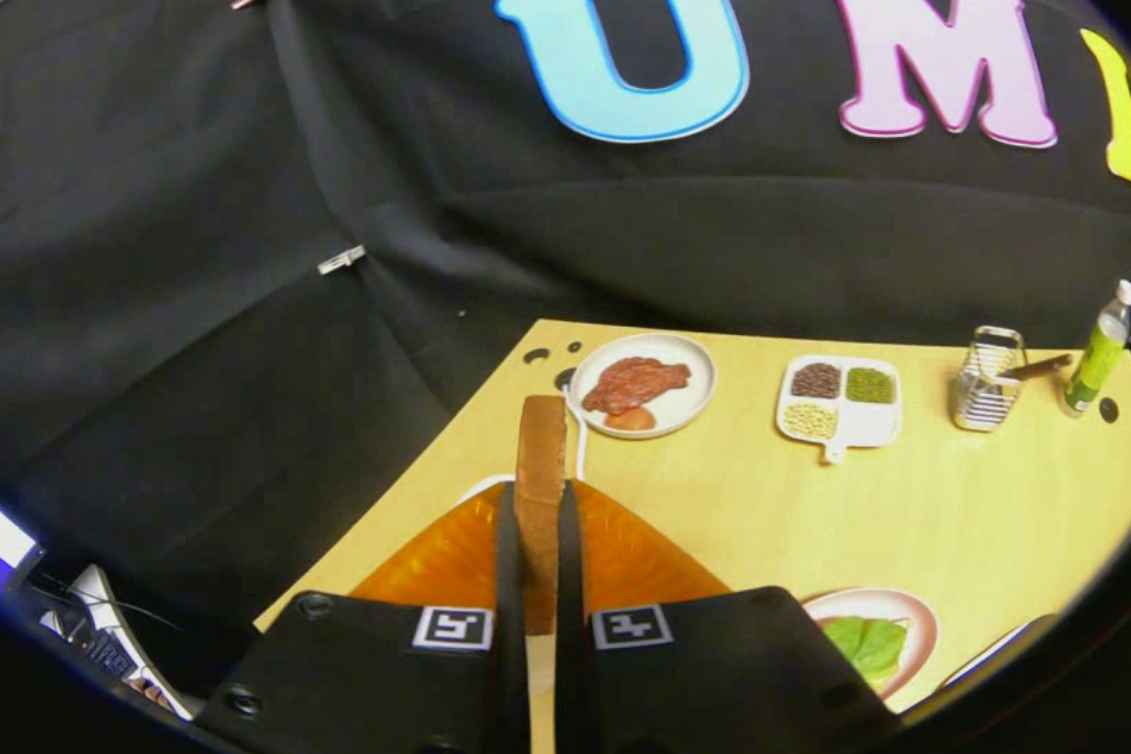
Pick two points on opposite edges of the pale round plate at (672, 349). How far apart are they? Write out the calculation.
Physical size ≈ 20.5 cm
Edge pixels: (568, 385), (714, 385)
Size in the image = 714 - 568 = 146 px
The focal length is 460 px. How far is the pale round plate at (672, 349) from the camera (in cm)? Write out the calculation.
Depth = focal length * physical size / size in the image = 460 * 20.5 / 146 = 64.6 cm
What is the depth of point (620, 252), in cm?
73.7
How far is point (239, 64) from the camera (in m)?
0.610
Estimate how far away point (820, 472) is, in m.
0.410
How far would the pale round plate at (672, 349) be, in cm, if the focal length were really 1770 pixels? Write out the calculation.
Depth = focal length * physical size / size in the image = 1770 * 20.5 / 146 = 248.5 cm
